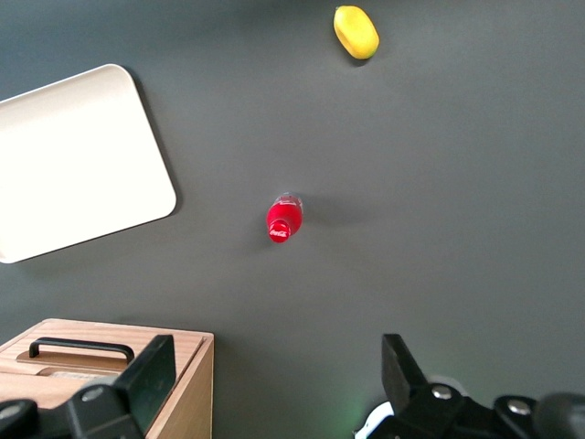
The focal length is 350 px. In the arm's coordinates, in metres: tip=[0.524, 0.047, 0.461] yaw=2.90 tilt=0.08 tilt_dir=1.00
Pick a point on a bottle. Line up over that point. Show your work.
Bottle: at (285, 214)
Where the gripper would land: (299, 195)
Error right in the picture: about -0.017 m
Error up in the picture: about -0.010 m
Picture right, in the arm's axes = (cos(yaw), sin(yaw)) = (cos(2.90), sin(2.90)) = (-0.971, 0.239)
Picture up, in the arm's axes = (-sin(yaw), cos(yaw)) = (-0.239, -0.971)
Move = error right * picture right + error up * picture up = -0.017 * (-0.971, 0.239) + (-0.010) * (-0.239, -0.971) = (0.019, 0.006) m
Goal = tip + move = (0.524, 0.047) + (0.019, 0.006) = (0.543, 0.053) m
Distance to move = sqrt(0.019^2 + 0.006^2) = 0.01992 m
Lined up already (within 0.02 m)? 0.01992 < 0.02, so yes
